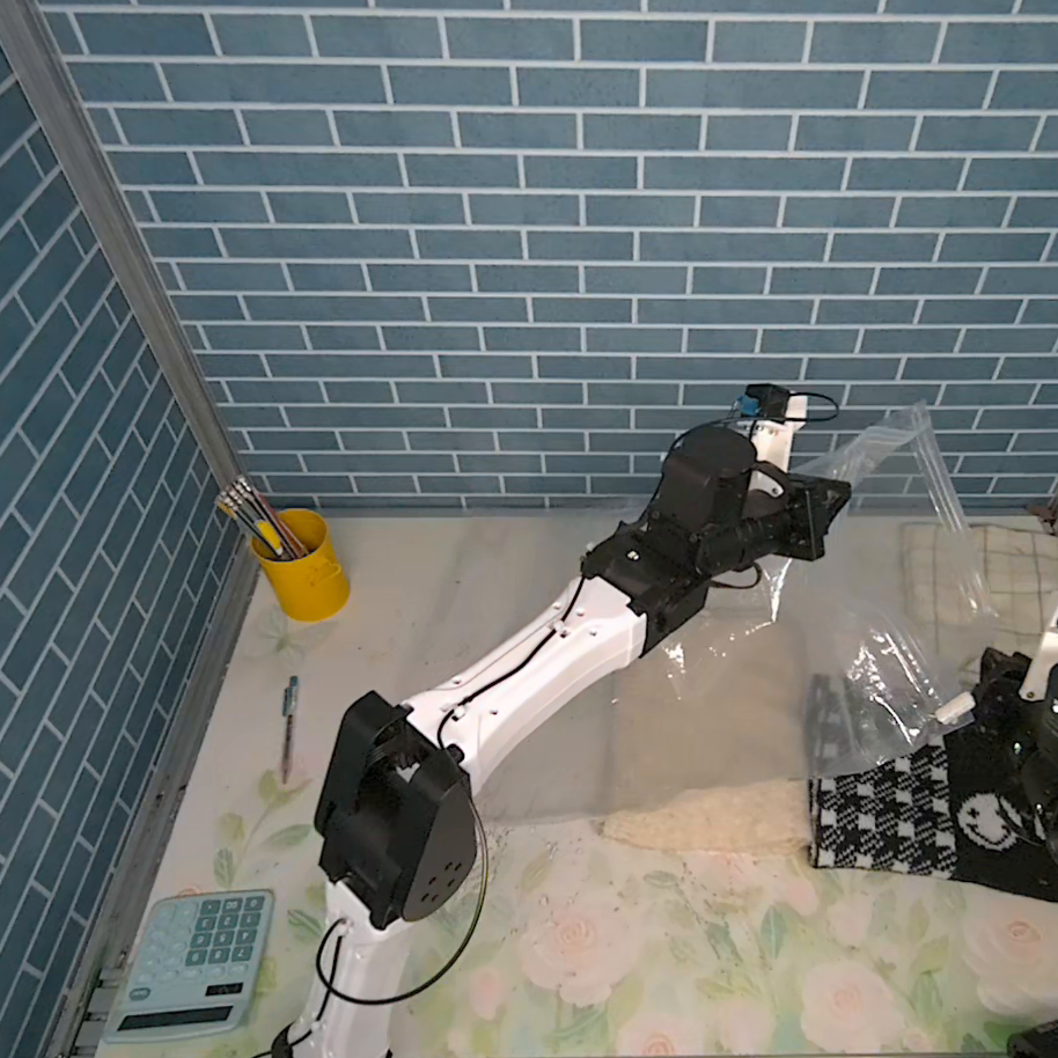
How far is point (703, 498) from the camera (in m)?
0.62
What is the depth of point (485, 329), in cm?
103.7
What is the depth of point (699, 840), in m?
0.88
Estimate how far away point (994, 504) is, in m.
1.27
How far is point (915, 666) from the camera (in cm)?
71.9
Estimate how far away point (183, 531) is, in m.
1.09
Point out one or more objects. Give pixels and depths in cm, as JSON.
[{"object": "yellow pen cup", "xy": [311, 587], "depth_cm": 105.8}]
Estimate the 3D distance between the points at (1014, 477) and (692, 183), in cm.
64.8
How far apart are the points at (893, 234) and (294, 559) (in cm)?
79.6
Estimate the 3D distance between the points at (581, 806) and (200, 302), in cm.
73.5
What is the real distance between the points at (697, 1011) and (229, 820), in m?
0.54
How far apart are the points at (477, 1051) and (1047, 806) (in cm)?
55.0
